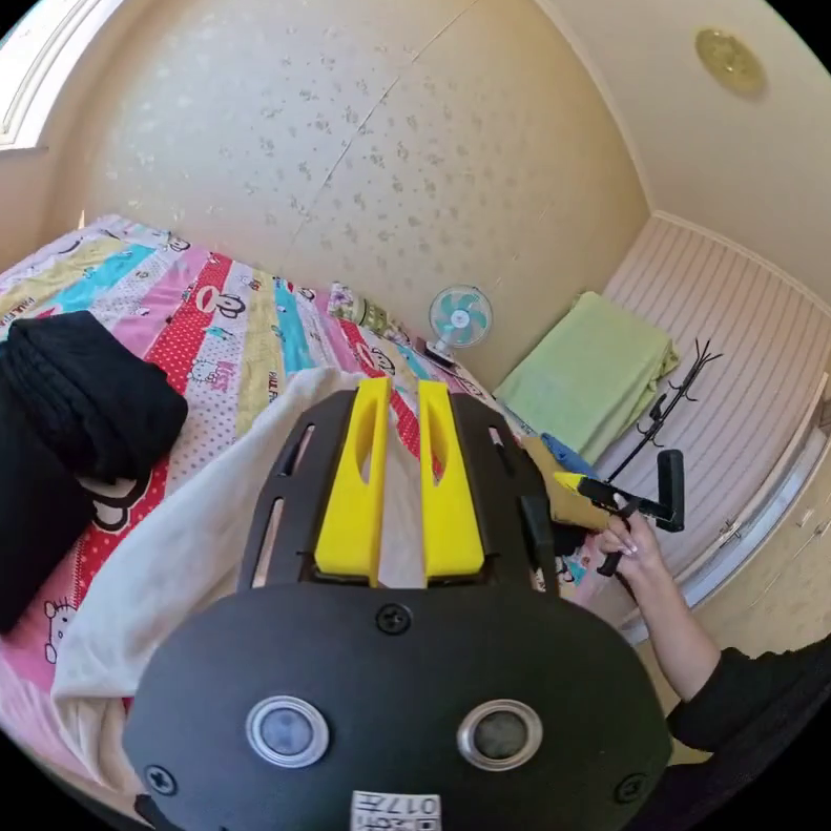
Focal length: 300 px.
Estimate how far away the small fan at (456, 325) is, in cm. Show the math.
Physical size ≈ 40.5 cm
Endpoints: (430, 322), (487, 330)
Size in the image = √((487 − 430)² + (330 − 322)²) = 58 px
Distance from the camera = focal length × physical size ÷ size in the image = 300 × 40.5 ÷ 58 = 209.5 cm
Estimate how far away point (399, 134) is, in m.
1.37
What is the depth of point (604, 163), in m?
1.93
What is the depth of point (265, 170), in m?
1.22
